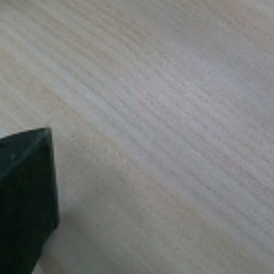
Quick one: depth of the surface at (268,81)?
[A] 0.19 metres
[B] 0.06 metres
[C] 0.04 metres
[D] 0.11 metres
D
The surface at (124,192) and the surface at (239,36): distance?
[A] 0.05 metres
[B] 0.08 metres
A
distance from camera to the surface at (135,187)?
[A] 0.11 metres
[B] 0.39 metres
[C] 0.20 metres
A
How far away from the viewer does the surface at (239,36) sit?
[A] 0.26 metres
[B] 0.12 metres
[C] 0.18 metres
[D] 0.39 metres
B
Range to the surface at (267,110)?
[A] 0.02 metres
[B] 0.11 metres
[C] 0.05 metres
B
